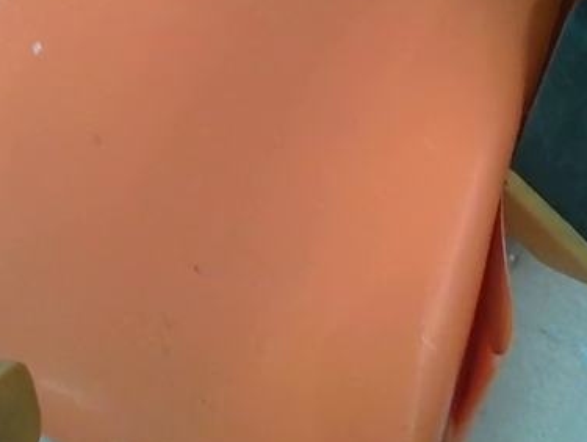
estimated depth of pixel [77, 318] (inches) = 5.8
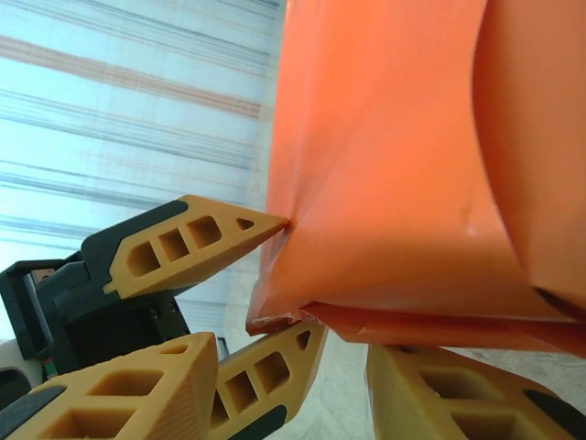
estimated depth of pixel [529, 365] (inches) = 4.4
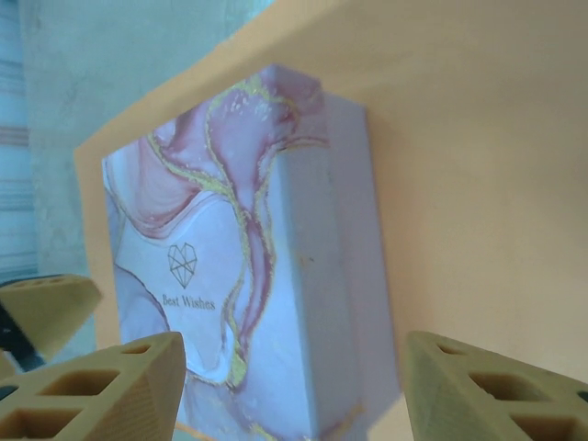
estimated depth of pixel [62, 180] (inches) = 18.7
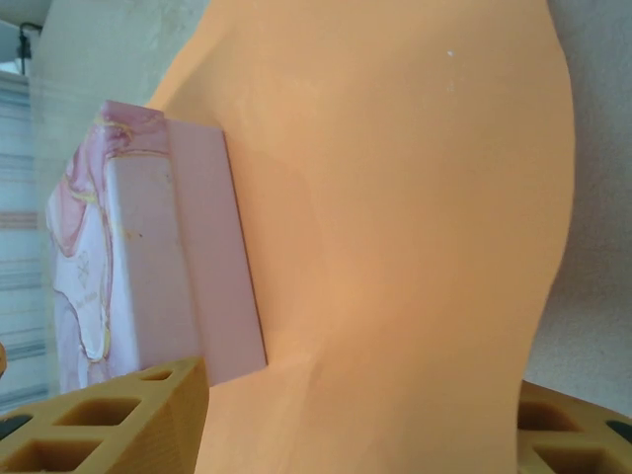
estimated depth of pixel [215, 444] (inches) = 10.0
